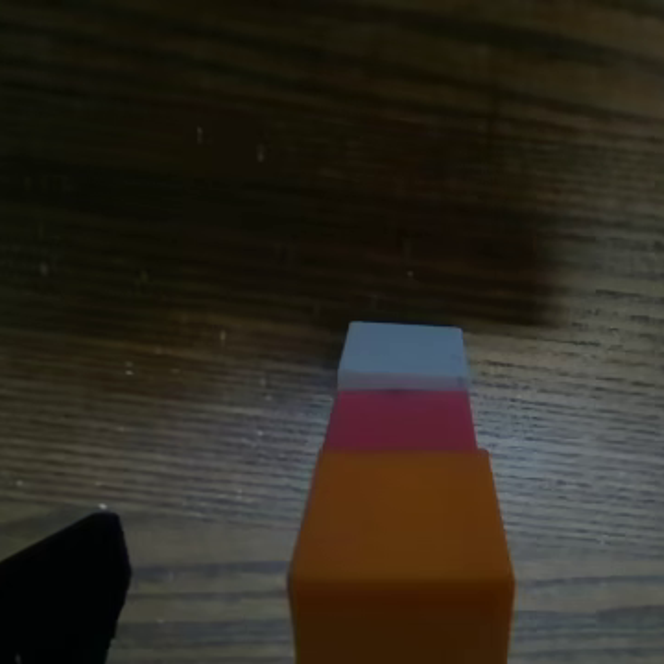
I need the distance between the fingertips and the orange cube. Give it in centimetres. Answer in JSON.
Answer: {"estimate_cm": 3}
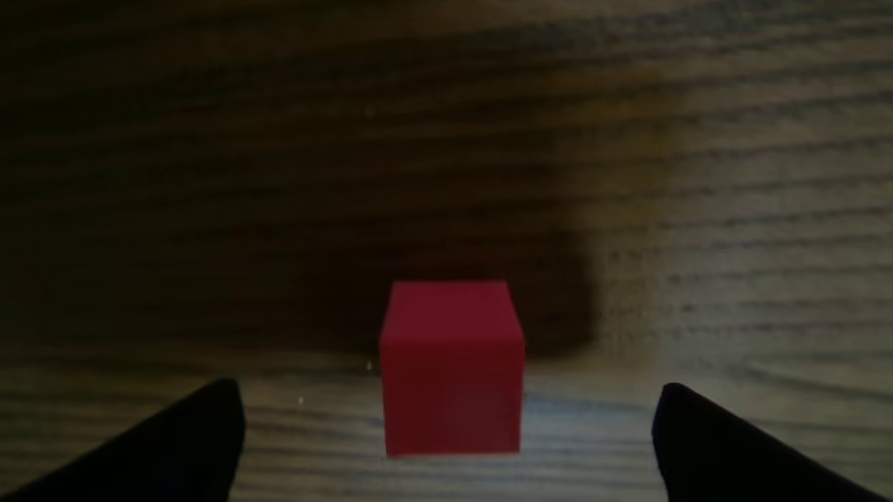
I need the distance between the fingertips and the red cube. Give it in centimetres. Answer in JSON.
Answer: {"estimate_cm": 2}
